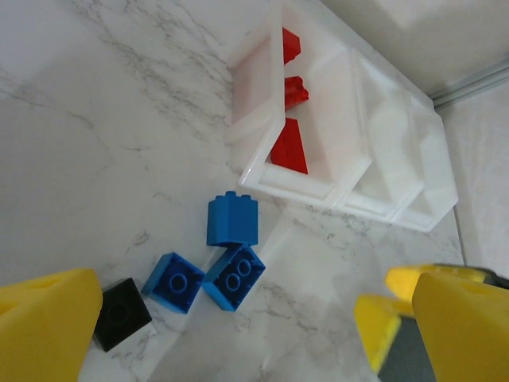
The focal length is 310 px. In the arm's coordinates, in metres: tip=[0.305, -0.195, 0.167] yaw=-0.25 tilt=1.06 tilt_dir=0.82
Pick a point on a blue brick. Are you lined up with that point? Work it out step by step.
Blue brick: at (173, 282)
Where the gripper would land if lowered straight down: (118, 293)
Gap right in the picture ≈ 0.038 m
Gap up in the picture ≈ 0.009 m
Picture right, in the arm's axes = (cos(yaw), sin(yaw)) = (cos(-0.25), sin(-0.25)) = (0.969, -0.247)
Picture up, in the arm's axes = (-sin(yaw), cos(yaw)) = (0.247, 0.969)
Move = gap right · picture right + gap up · picture up = 0.038 · (0.969, -0.247) + 0.009 · (0.247, 0.969) = (0.039, -0.001) m
Goal = tip + move = (0.305, -0.195) + (0.039, -0.001) = (0.344, -0.196) m
Distance to move = √(0.039² + (-0.001)²) = 0.039 m
Lined up (within 0.02 m)? 0.039 ≥ 0.02, so no
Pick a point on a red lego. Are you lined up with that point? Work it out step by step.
Red lego: at (287, 154)
Where the gripper would land if lowered straight down: (118, 293)
Gap right in the picture ≈ 0.146 m
Gap up in the picture ≈ 0.140 m
Picture right, in the arm's axes = (cos(yaw), sin(yaw)) = (cos(-0.25), sin(-0.25)) = (0.969, -0.247)
Picture up, in the arm's axes = (-sin(yaw), cos(yaw)) = (0.247, 0.969)
Move = gap right · picture right + gap up · picture up = 0.146 · (0.969, -0.247) + 0.140 · (0.247, 0.969) = (0.176, 0.100) m
Goal = tip + move = (0.305, -0.195) + (0.176, 0.100) = (0.481, -0.095) m
Distance to move = √(0.176² + 0.100²) = 0.202 m
Lined up (within 0.02 m)? 0.202 ≥ 0.02, so no
